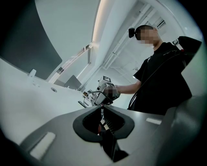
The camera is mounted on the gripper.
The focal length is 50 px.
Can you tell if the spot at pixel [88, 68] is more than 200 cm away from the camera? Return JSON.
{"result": false}
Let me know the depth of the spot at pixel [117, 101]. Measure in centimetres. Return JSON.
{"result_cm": 336.4}
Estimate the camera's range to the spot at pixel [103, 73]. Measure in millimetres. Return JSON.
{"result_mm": 3561}
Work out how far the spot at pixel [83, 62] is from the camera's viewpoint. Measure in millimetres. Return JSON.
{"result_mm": 1294}
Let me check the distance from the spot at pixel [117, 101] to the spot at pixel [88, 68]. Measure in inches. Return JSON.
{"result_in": 118.9}
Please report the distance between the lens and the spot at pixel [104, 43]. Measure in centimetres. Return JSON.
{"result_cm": 107.3}
